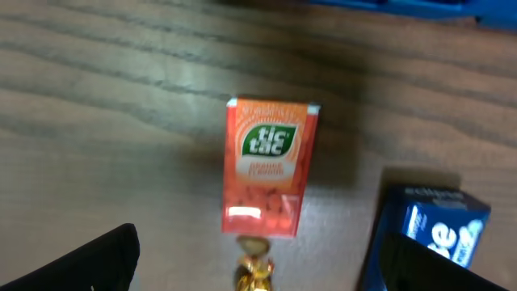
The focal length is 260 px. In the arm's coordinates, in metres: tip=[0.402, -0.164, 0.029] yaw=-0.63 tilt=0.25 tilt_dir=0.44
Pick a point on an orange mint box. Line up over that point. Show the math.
Orange mint box: pixel (269, 165)
Where the gripper would land: (250, 206)
Offset right in the image: about 0.009 m
Offset up in the image: about 0.021 m
Image right, in the arm's axes = (cos(yaw), sin(yaw)) = (cos(-0.63), sin(-0.63)) = (0.808, -0.589)
Image up, in the arm's axes = (-sin(yaw), cos(yaw)) = (0.589, 0.808)
Move = offset right * image right + offset up * image up = 0.009 * (0.808, -0.589) + 0.021 * (0.589, 0.808) = (0.020, 0.012) m
New position = tip + move = (0.402, -0.164) + (0.020, 0.012) = (0.422, -0.152) m
Distance to move = sqrt(0.020^2 + 0.012^2) = 0.023 m
Lined up before the move (within 0.02 m)? 0.023 >= 0.02, so no
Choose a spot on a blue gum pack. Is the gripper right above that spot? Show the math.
Blue gum pack: pixel (427, 222)
Where the gripper would land: (250, 206)
Offset right in the image: about 0.078 m
Offset up in the image: about -0.002 m
Image right, in the arm's axes = (cos(yaw), sin(yaw)) = (cos(-0.63), sin(-0.63)) = (0.808, -0.589)
Image up, in the arm's axes = (-sin(yaw), cos(yaw)) = (0.589, 0.808)
Move = offset right * image right + offset up * image up = 0.078 * (0.808, -0.589) + (-0.002) * (0.589, 0.808) = (0.062, -0.048) m
New position = tip + move = (0.402, -0.164) + (0.062, -0.048) = (0.464, -0.212) m
Distance to move = sqrt(0.062^2 + (-0.048)^2) = 0.078 m
Lined up (within 0.02 m)? 0.078 >= 0.02, so no
